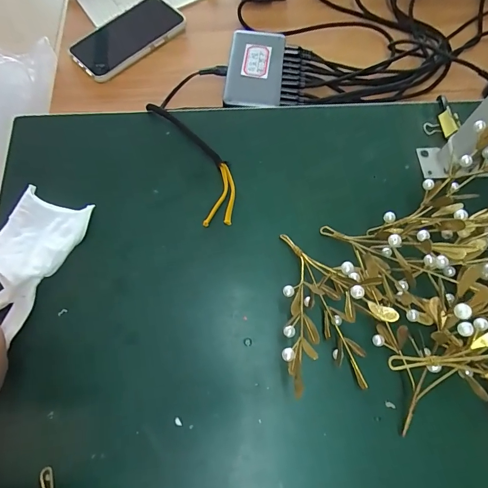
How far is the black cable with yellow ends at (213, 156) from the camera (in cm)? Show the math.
Opposite edges: (148, 104), (208, 226)
Actual span ~ 15.7 cm
Apparent span = sqrt((208 - 148)**2 + (226 - 104)**2) = 136 px
Focal length ~ 360 px
Distance from the camera = focal length * actual span / apparent span = 360 * 15.7 / 136 = 41.6 cm
